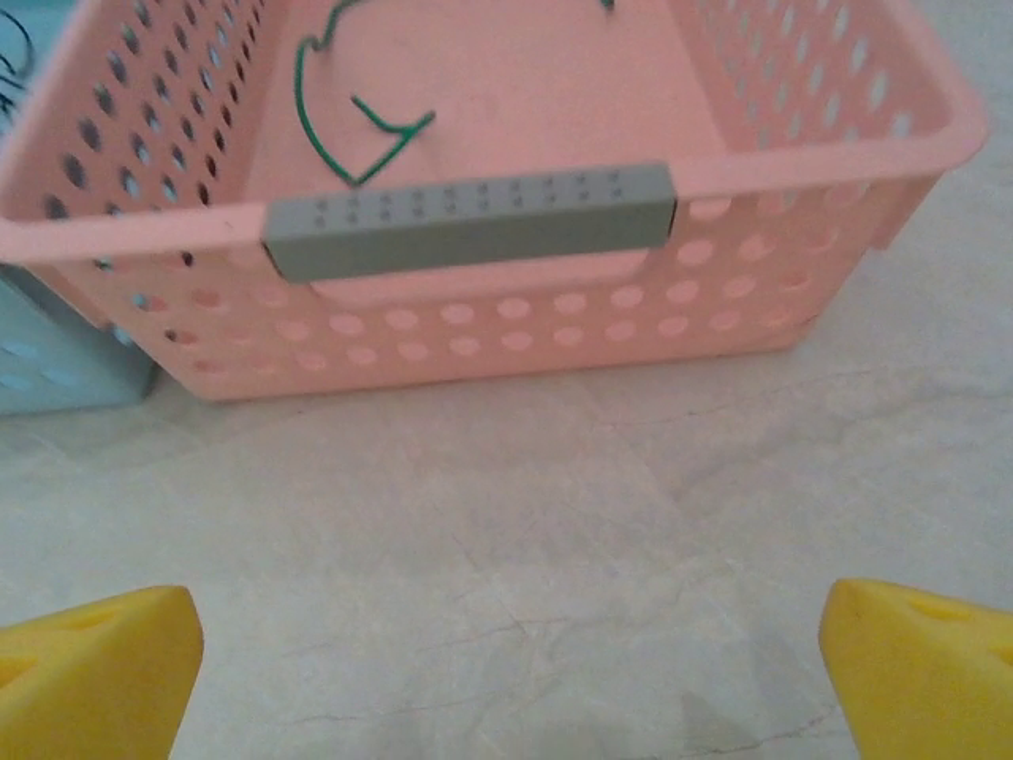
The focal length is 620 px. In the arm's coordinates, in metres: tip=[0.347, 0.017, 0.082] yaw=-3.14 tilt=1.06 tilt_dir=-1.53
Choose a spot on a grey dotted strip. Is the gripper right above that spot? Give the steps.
Grey dotted strip: pixel (470, 219)
Where the gripper would land: (528, 687)
Gap right in the image ≈ -0.005 m
Gap up in the image ≈ 0.068 m
Image right, in the arm's axes = (cos(yaw), sin(yaw)) = (cos(-3.14), sin(-3.14)) = (-1.000, -0.002)
Image up, in the arm's axes = (-sin(yaw), cos(yaw)) = (0.002, -1.000)
Move = gap right × image right + gap up × image up = -0.005 × (-1.000, -0.002) + 0.068 × (0.002, -1.000) = (0.005, -0.068) m
Goal = tip + move = (0.347, 0.017) + (0.005, -0.068) = (0.352, -0.051) m
Distance to move = √(0.005² + (-0.068)²) = 0.068 m
Lined up (within 0.02 m)? 0.068 ≥ 0.02, so no
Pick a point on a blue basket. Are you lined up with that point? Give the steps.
Blue basket: pixel (64, 372)
Where the gripper would land: (528, 687)
Gap right in the image ≈ -0.132 m
Gap up in the image ≈ 0.080 m
Image right, in the arm's axes = (cos(yaw), sin(yaw)) = (cos(-3.14), sin(-3.14)) = (-1.000, -0.002)
Image up, in the arm's axes = (-sin(yaw), cos(yaw)) = (0.002, -1.000)
Move = gap right × image right + gap up × image up = -0.132 × (-1.000, -0.002) + 0.080 × (0.002, -1.000) = (0.132, -0.080) m
Goal = tip + move = (0.347, 0.017) + (0.132, -0.080) = (0.479, -0.063) m
Distance to move = √(0.132² + (-0.080)²) = 0.154 m
Lined up (within 0.02 m)? 0.154 ≥ 0.02, so no
